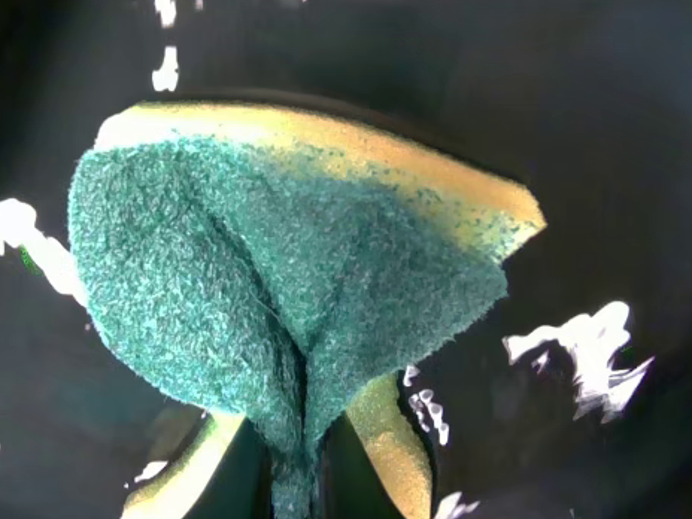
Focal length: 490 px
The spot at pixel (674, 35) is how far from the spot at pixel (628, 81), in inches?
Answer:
roughly 0.4 inches
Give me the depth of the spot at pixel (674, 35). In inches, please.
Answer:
3.5 inches from the camera.
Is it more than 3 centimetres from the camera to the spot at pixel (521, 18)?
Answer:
Yes.
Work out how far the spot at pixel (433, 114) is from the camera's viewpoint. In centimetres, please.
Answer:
I'd estimate 9.3 centimetres.
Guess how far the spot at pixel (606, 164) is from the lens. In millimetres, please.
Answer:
Its depth is about 97 millimetres.
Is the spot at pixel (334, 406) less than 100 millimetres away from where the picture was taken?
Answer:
Yes.
